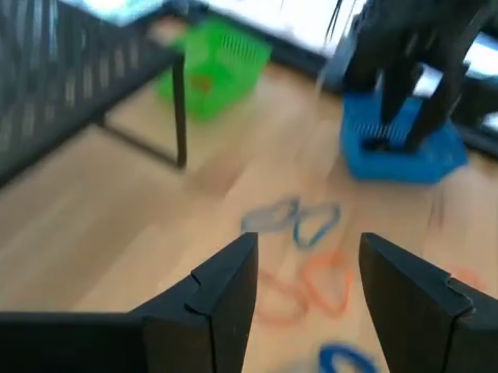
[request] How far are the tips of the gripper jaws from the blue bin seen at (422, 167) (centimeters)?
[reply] 35.8 cm
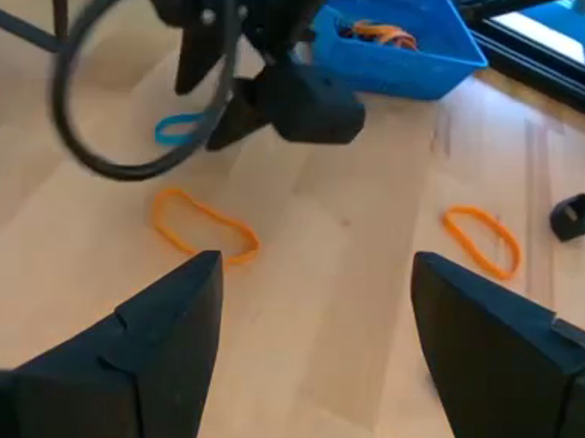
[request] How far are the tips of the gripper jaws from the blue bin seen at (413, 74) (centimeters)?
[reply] 36.7 cm
